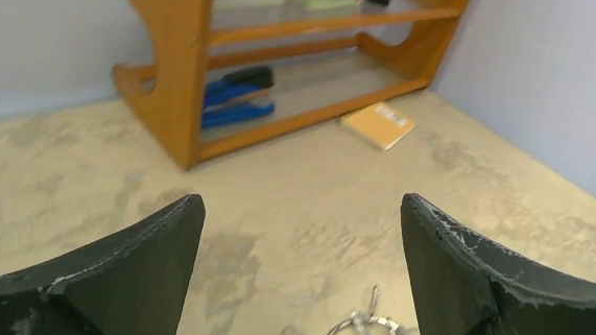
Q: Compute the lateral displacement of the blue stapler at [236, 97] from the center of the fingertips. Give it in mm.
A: 99 mm to the left
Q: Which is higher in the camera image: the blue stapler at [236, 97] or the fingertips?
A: the blue stapler at [236, 97]
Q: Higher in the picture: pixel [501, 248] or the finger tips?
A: the finger tips
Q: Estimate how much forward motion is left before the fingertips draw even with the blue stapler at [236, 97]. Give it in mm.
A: 297 mm
